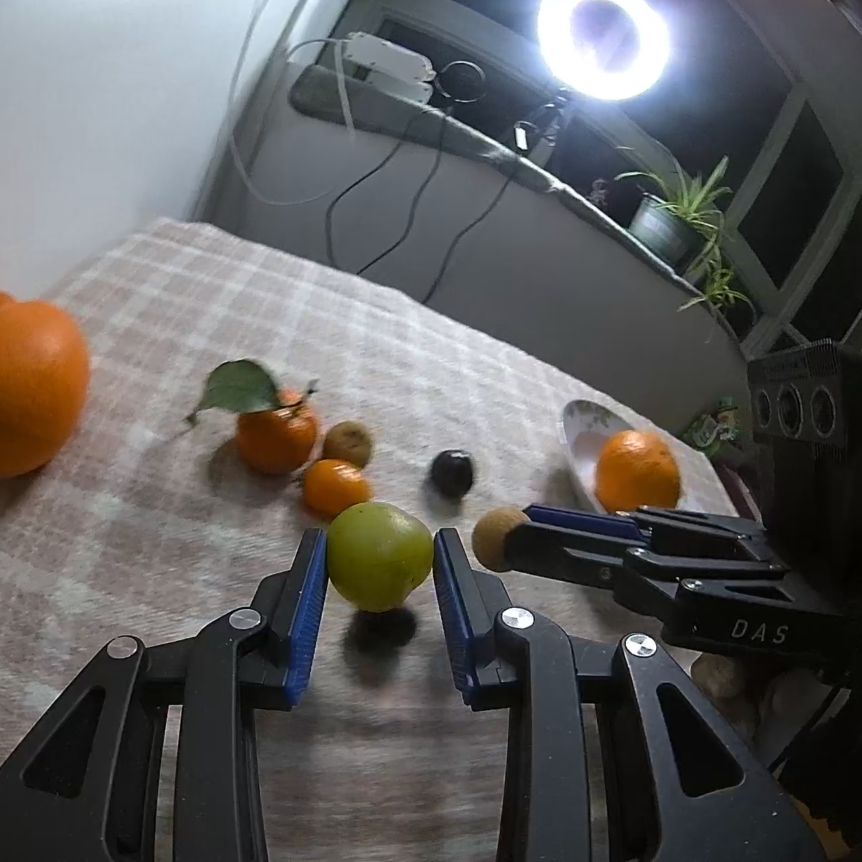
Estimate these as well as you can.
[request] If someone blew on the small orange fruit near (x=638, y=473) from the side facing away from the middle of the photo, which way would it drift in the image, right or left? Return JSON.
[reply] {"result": "left"}
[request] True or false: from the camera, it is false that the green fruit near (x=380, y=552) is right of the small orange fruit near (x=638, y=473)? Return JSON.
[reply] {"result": "true"}
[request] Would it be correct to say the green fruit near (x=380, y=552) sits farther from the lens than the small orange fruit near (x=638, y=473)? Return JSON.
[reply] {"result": "no"}
